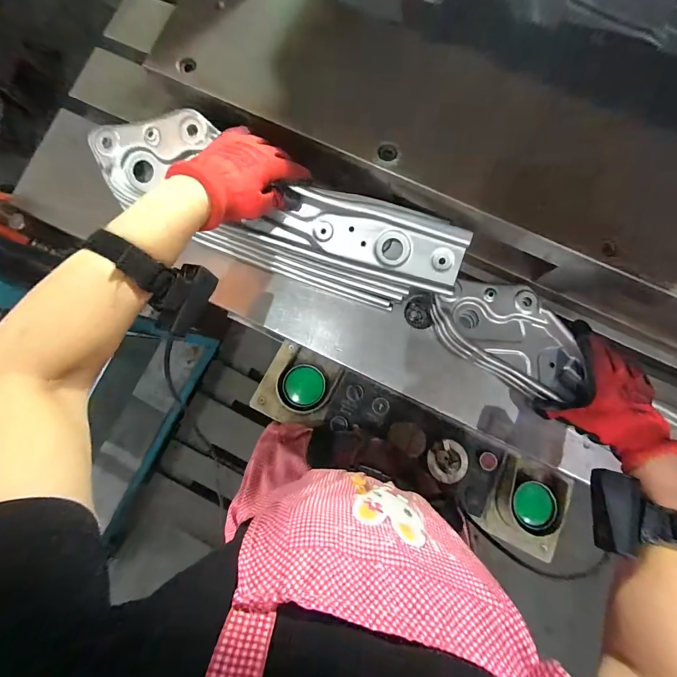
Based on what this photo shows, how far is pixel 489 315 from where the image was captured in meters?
0.446

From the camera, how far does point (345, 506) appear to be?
0.887ft

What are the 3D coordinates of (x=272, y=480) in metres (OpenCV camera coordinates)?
(-0.087, 0.187, 0.452)

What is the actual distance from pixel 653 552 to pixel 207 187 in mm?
515

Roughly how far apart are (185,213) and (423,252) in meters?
0.252

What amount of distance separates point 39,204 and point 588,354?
78.5 centimetres

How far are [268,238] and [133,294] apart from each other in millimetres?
167

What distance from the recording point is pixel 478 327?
45.6 cm

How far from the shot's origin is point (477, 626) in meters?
0.201

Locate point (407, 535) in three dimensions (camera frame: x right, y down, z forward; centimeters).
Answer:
(5.2, 14.8, 25.7)

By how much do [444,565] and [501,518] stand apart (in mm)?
418

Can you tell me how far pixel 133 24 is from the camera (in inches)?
22.48

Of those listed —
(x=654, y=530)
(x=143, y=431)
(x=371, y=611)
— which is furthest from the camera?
(x=143, y=431)

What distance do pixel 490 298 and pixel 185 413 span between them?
4.406ft

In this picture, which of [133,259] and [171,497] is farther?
[171,497]

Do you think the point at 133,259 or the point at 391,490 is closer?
the point at 133,259

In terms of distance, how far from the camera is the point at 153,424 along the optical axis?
136.3 cm

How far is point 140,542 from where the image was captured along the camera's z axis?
4.497ft

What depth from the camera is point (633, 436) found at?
0.355 meters

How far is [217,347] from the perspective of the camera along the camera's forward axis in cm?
143.1

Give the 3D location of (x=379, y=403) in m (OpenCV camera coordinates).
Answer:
(0.071, 0.114, 0.593)

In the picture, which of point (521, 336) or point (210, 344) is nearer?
point (521, 336)

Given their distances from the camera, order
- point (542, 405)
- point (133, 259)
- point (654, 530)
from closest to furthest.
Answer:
point (133, 259), point (654, 530), point (542, 405)
